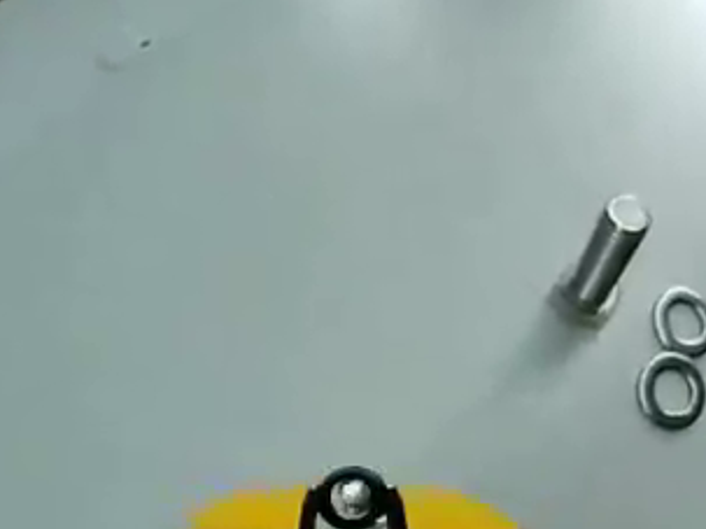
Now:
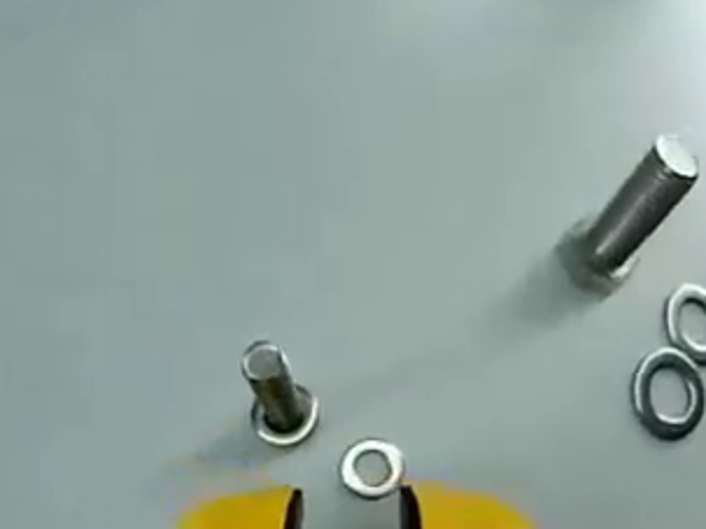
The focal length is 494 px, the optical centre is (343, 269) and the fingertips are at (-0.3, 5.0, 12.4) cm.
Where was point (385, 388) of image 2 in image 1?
[423, 455]
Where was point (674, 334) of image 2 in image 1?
[665, 338]
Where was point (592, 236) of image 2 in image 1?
[574, 285]
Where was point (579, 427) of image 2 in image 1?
[593, 443]
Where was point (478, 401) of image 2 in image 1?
[509, 447]
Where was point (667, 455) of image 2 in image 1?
[677, 445]
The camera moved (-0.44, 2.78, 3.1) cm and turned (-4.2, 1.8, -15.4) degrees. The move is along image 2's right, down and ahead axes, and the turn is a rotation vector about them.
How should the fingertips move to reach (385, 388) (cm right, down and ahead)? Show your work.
In image 1: (423, 455)
Lens distortion: too large to triangulate
Estimated depth ≈ 15.7 cm
Right of the camera = (x − centre x) × depth / focal length = (385 − 343) × 15.7 / 494 = 1.3 cm
Down from the camera = (y − centre y) × depth / focal length = (388 − 269) × 15.7 / 494 = 3.8 cm
Offset = (right, down, depth) − fingertips = (1.3, 3.8, 15.7) − (-0.3, 5.0, 12.4) = (1.6, -1.2, 3.3) cm
Would the fingertips close on that exact spot? no
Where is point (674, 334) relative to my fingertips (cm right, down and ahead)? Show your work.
In image 1: (665, 338)
Lens distortion: too large to triangulate
Estimated depth ≈ 16.6 cm
Right of the camera ≈ 13.4 cm
Down from the camera ≈ 2.6 cm
Offset = (right, down, depth) − fingertips = (13.4, 2.6, 16.6) − (-0.3, 5.0, 12.4) = (13.7, -2.4, 4.2) cm
Would the fingertips close on that exact spot? no
